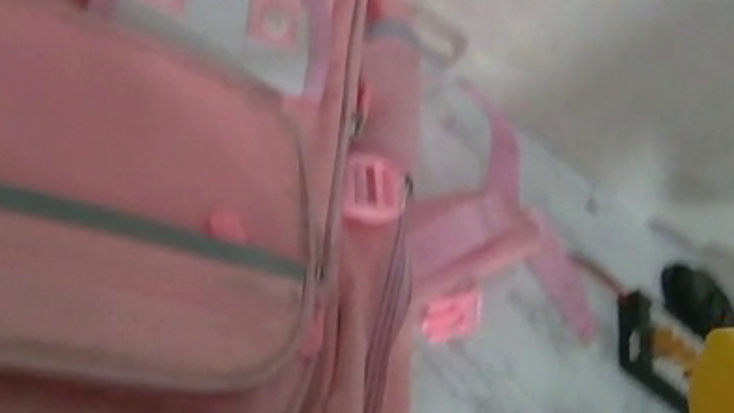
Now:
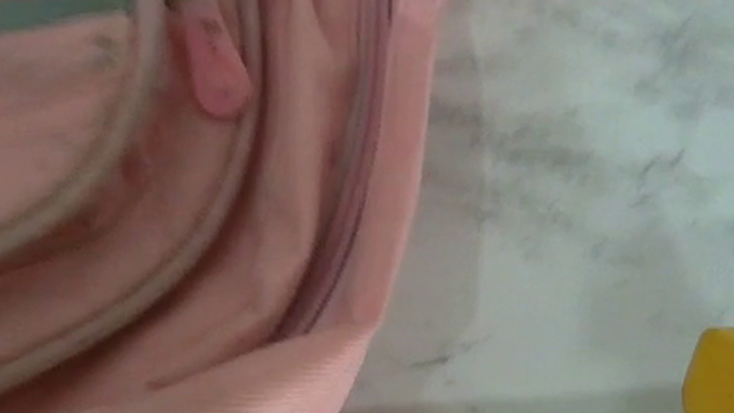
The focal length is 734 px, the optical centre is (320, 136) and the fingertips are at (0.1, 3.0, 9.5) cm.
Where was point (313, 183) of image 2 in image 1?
[361, 409]
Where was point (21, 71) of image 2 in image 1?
[251, 291]
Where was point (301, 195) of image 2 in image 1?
out of view
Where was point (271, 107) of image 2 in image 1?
[326, 360]
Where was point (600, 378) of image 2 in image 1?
out of view
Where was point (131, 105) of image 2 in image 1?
[301, 334]
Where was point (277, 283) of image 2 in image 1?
out of view
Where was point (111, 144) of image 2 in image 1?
[290, 351]
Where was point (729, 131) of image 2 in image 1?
out of view
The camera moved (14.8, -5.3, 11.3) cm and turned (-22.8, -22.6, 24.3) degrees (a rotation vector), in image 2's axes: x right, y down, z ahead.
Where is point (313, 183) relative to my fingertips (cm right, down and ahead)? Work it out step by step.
Same point in image 1: (361, 409)
Lens distortion: small
Without the rotation = (361, 409) rotated by (22.8, 22.6, -24.3) degrees = (716, 16)
Disparity in x = 716 - 313 = 403 px
Pixels from centre = 716 - 320 = 396 px
Depth = (focal length * move right - pixels from centre * move ahead) / disparity = (734 * 14.8 - 396 * 11.3) / 403 = (10863.2 - 4474.8) / 403 = 6388.4 / 403 = 15.9 cm
Right of the camera = (x - centre x) * depth / focal length = (313 - 320) * 15.9 / 734 = -0.2 cm
Down from the camera = (y - centre y) * depth / focal length = (183 - 136) * 15.9 / 734 = 1.0 cm
Offset = (right, down, depth) - fingertips = (-0.2, 1.0, 15.9) - (0.1, 3.0, 9.5) = (-0.3, -2.0, 6.4) cm
Between the fingers? no
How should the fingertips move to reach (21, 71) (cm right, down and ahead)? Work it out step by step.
Same point in image 1: (251, 291)
Lens distortion: small
Without the rotation = (251, 291) rotated by (22.8, 22.6, -24.3) degrees = (552, -49)
Disparity in x = 552 - 21 = 531 px
Pixels from centre = 552 - 320 = 232 px
Depth = (focal length * move right - pixels from centre * move ahead) / disparity = (734 * 14.8 - 232 * 11.3) / 531 = (10863.2 - 2621.6) / 531 = 8241.6 / 531 = 15.5 cm
Right of the camera = (x - centre x) * depth / focal length = (21 - 320) * 15.5 / 734 = -6.3 cm
Down from the camera = (y - centre y) * depth / focal length = (71 - 136) * 15.5 / 734 = -1.4 cm
Offset = (right, down, depth) - fingertips = (-6.3, -1.4, 15.5) - (0.1, 3.0, 9.5) = (-6.4, -4.4, 6.0) cm
Between the fingers? no
